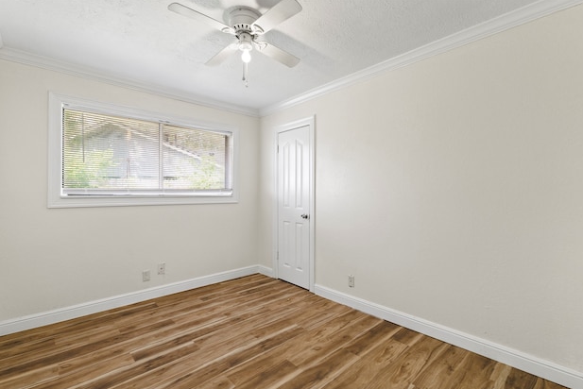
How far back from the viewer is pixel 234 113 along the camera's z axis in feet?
13.4

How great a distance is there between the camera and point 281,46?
2446 millimetres

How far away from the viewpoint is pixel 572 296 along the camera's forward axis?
1772mm

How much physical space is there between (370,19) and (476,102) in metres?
1.05

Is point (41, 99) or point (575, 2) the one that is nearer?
point (575, 2)

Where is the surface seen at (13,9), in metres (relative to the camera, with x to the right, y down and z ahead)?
(-1.92, -1.28, 1.96)

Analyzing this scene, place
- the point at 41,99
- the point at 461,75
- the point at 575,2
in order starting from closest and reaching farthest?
the point at 575,2 < the point at 461,75 < the point at 41,99

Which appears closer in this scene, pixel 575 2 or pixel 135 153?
pixel 575 2

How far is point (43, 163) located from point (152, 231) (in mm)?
1211

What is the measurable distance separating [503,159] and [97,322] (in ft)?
12.6

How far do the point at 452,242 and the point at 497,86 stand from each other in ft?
4.09

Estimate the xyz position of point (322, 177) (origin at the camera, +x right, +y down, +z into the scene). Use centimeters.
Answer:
(38, -20, 340)

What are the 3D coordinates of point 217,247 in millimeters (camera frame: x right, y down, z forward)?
(-1030, 749, 3901)

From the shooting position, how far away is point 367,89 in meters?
2.93

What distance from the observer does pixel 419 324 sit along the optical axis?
2493mm

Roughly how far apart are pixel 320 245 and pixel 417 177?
1.42 m

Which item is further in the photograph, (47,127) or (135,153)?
(135,153)

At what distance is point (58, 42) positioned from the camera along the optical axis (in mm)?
2380

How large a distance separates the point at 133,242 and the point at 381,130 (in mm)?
2991

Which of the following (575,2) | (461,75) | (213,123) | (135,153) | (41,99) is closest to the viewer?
(575,2)

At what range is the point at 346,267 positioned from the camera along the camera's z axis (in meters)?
3.12

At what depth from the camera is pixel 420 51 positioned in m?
2.44

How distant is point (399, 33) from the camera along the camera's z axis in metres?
2.22
